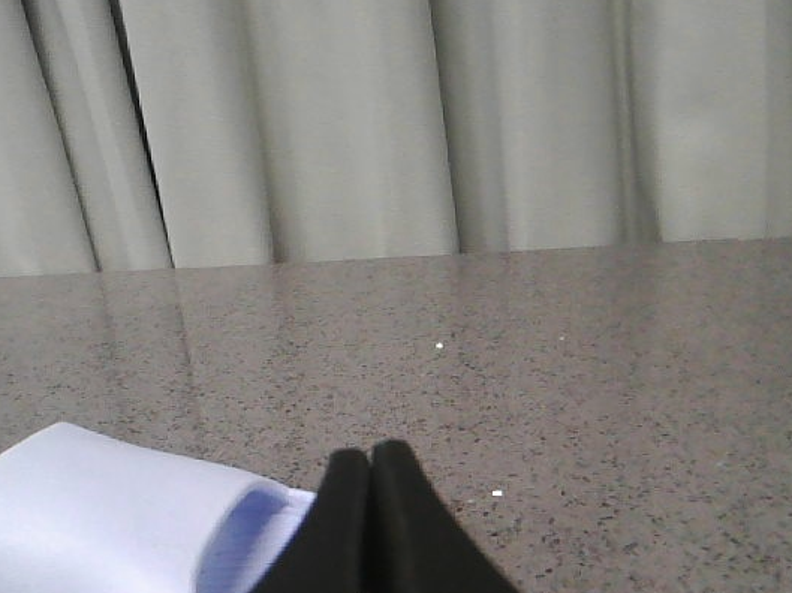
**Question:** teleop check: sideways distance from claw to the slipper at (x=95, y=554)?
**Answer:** left 78 mm

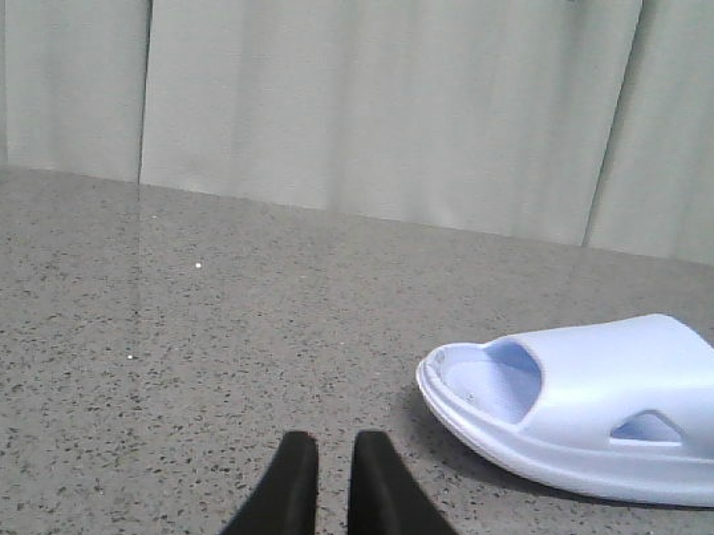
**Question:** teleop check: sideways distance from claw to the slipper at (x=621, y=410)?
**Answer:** right 117 mm

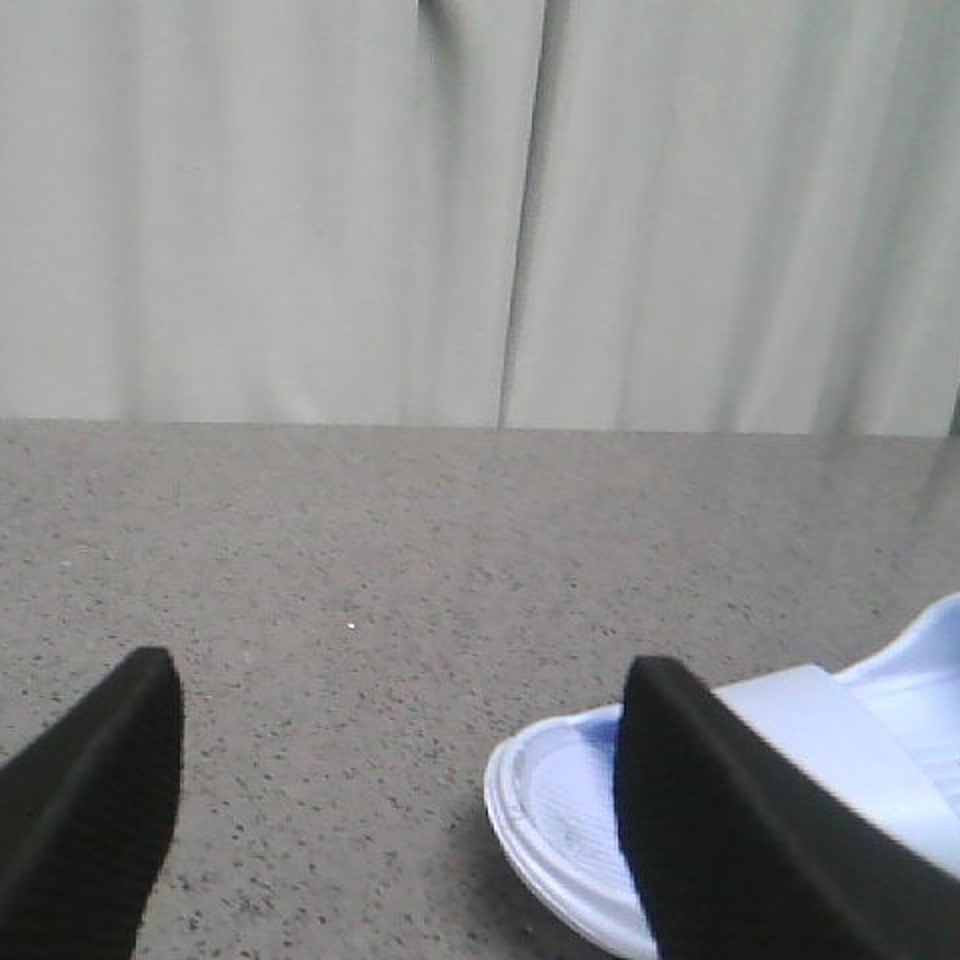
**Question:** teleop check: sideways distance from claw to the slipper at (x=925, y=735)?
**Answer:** right 185 mm

